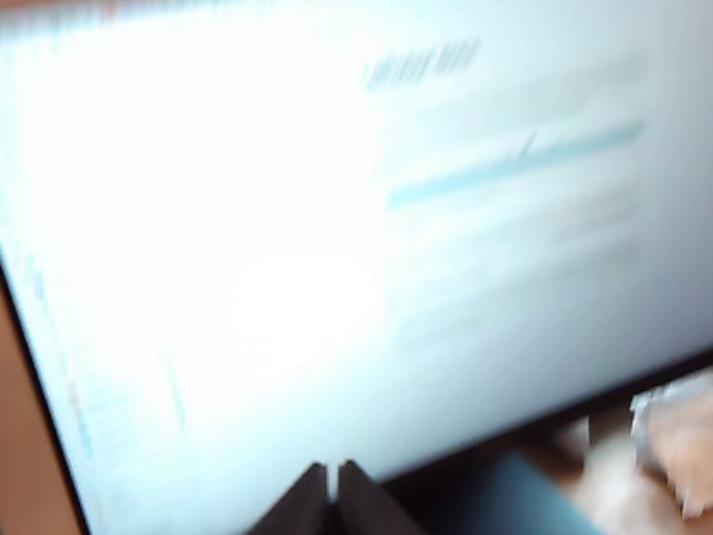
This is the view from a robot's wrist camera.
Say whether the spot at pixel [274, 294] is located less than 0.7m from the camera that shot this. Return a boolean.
True

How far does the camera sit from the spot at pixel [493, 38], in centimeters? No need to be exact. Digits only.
46

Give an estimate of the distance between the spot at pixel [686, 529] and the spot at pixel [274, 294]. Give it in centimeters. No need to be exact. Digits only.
40

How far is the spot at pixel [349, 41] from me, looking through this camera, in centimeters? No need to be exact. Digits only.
42

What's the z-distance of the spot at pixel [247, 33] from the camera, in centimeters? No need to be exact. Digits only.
39

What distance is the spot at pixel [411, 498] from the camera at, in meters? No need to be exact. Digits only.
0.65

